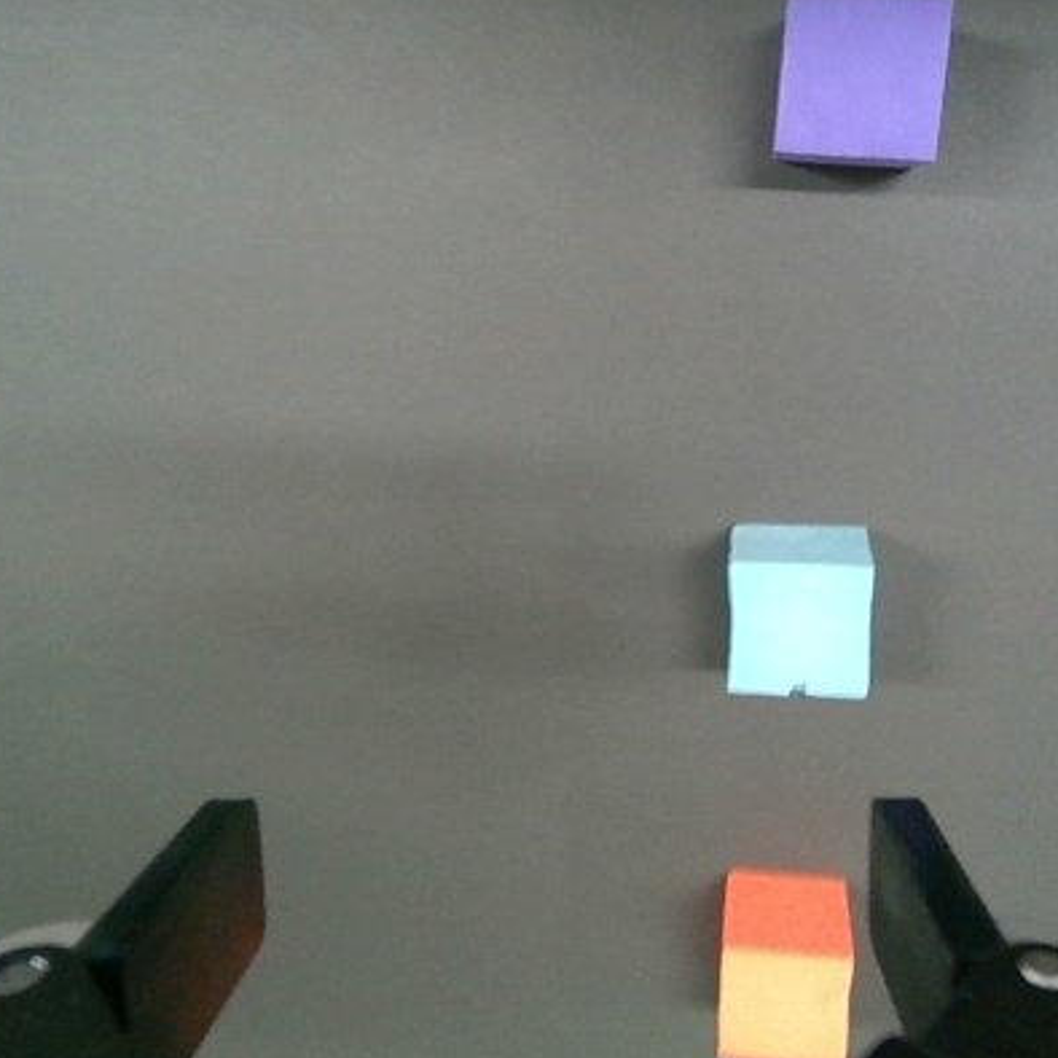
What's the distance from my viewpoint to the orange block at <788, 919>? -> 506 mm.
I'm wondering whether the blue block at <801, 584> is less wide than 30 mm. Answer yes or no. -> No.
